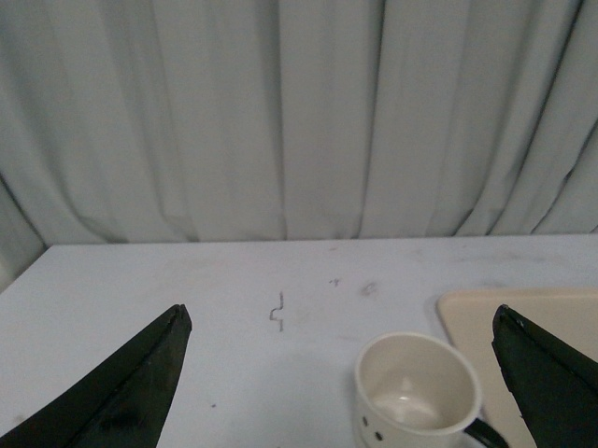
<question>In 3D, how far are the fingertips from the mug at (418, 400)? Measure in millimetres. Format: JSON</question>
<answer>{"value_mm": 320}</answer>
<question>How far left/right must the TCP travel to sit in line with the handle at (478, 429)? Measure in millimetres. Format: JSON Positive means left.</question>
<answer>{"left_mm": -126}</answer>
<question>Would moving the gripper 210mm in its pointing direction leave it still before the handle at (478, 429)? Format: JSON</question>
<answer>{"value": false}</answer>
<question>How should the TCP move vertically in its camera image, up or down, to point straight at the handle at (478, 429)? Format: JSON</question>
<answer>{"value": "down"}</answer>
